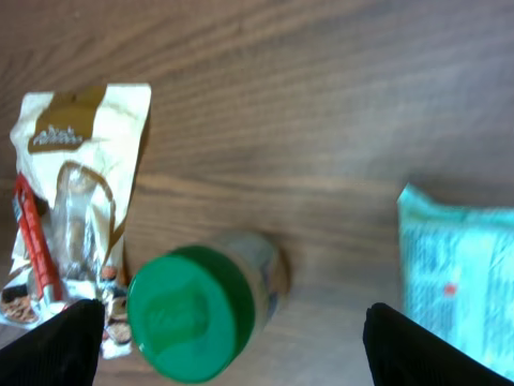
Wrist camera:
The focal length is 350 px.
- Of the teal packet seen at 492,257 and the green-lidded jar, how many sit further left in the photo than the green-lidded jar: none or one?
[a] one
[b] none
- [b]
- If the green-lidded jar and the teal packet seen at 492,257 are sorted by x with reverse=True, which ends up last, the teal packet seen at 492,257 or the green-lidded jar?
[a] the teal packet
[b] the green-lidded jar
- [b]
